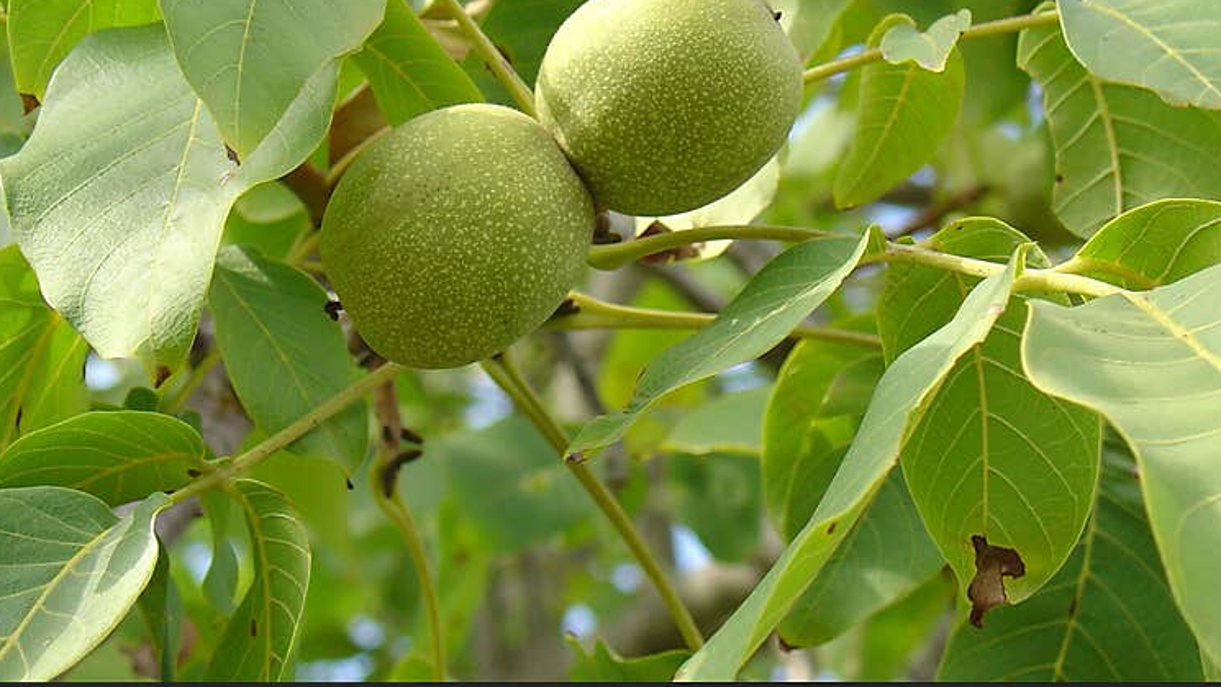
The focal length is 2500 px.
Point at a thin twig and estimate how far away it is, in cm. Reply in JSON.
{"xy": [597, 494], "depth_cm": 52.9}
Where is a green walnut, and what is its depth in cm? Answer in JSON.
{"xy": [671, 87], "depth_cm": 44.6}
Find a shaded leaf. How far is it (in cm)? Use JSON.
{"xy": [854, 479], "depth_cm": 37.9}
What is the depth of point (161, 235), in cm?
42.0
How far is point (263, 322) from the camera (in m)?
0.485
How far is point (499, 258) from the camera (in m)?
0.435
